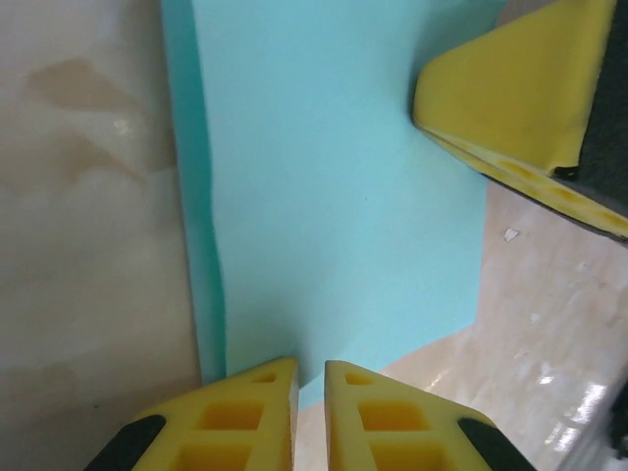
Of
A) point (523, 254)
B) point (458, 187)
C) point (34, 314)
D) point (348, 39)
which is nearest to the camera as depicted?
point (34, 314)

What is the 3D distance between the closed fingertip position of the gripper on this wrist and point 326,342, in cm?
1.0

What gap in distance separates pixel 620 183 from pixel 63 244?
0.097 m

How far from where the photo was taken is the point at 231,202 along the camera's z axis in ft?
0.248

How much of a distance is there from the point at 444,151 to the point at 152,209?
0.081m

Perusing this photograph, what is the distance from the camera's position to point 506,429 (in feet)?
0.602

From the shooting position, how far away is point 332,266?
0.095m

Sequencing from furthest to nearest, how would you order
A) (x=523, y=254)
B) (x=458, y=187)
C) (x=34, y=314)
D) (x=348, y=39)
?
(x=523, y=254) → (x=458, y=187) → (x=348, y=39) → (x=34, y=314)

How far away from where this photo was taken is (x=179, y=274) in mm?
73

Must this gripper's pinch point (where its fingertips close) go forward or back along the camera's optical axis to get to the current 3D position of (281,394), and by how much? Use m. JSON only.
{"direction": "back", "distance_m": 0.021}

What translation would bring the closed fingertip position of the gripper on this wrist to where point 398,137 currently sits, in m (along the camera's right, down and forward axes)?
(0.023, -0.060, 0.005)

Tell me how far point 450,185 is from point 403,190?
21 millimetres

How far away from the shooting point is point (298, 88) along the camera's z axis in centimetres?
7.9

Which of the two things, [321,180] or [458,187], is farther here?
[458,187]

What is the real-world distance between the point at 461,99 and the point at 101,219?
77 millimetres

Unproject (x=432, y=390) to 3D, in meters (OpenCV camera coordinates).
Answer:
(0.044, 0.053, 0.135)

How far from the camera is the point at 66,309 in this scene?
0.206ft

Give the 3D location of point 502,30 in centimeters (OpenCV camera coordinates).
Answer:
(4.0, -4.2, 7.8)

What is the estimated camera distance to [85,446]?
6.9cm

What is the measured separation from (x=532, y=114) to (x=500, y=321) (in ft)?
0.346

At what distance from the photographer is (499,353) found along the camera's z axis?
0.161 metres

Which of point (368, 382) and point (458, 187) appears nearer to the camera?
point (368, 382)

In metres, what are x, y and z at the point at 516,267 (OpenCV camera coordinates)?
(0.084, 0.011, 0.153)

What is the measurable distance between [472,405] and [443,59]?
5.28 inches

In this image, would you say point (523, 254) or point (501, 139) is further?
point (523, 254)

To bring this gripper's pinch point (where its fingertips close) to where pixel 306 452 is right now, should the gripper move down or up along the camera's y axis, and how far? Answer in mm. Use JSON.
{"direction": "down", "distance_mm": 24}

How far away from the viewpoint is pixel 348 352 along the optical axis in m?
0.105
